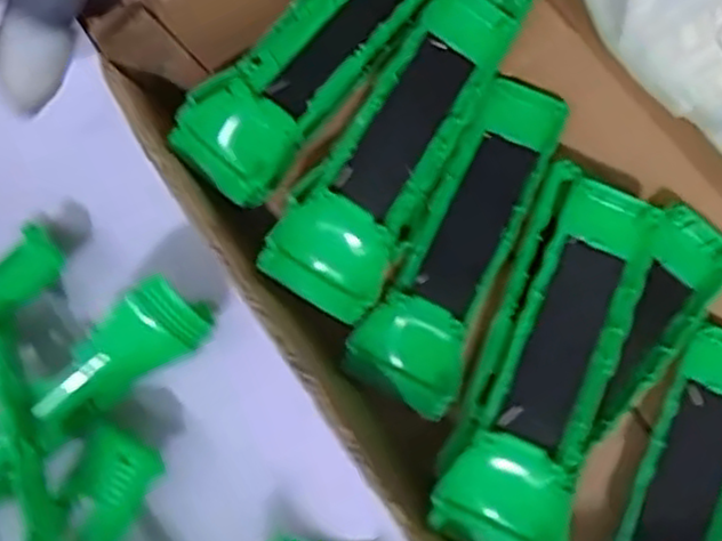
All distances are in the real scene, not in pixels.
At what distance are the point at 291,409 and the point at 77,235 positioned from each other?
12.7cm

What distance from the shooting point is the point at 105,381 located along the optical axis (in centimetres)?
32.7

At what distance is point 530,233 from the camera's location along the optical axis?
1.190ft

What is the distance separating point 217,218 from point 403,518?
143 millimetres

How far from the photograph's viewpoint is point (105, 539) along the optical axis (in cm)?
32.2

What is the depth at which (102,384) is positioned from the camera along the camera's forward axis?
0.33 metres

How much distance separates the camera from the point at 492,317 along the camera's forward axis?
1.196ft

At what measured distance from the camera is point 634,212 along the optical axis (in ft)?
1.16

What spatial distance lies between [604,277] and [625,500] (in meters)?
0.10

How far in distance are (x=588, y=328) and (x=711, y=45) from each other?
0.524ft

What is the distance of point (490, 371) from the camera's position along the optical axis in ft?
1.18

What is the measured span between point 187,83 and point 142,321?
139mm

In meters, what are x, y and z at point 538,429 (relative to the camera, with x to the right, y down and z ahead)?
(0.077, 0.066, 0.349)

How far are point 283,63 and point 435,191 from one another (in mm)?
96

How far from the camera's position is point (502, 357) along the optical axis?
0.36m

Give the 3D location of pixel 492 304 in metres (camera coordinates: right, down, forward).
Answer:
(0.062, 0.013, 0.366)

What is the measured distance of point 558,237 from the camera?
0.36 metres

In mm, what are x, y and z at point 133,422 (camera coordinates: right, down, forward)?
(-97, 62, 357)
